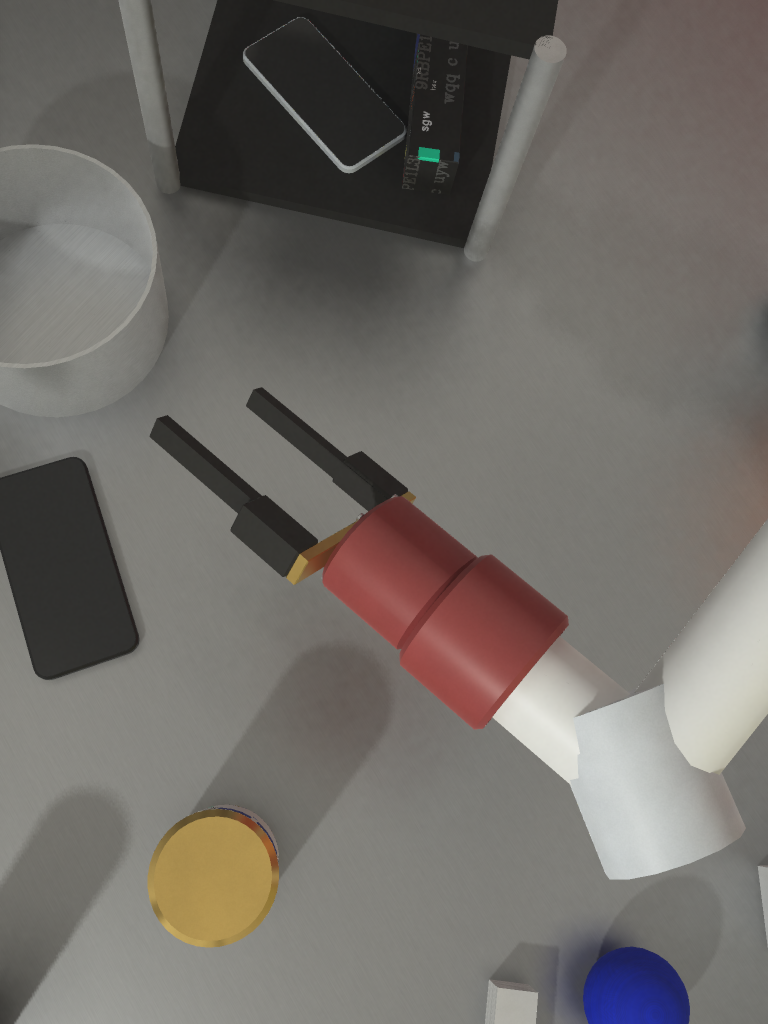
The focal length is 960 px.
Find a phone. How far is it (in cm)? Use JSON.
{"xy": [63, 570], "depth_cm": 67.9}
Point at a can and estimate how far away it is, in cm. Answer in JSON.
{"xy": [214, 876], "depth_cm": 54.1}
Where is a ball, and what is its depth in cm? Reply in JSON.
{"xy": [634, 990], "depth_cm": 59.3}
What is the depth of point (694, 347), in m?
0.79
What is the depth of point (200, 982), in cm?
62.5
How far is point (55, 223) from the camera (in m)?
0.75
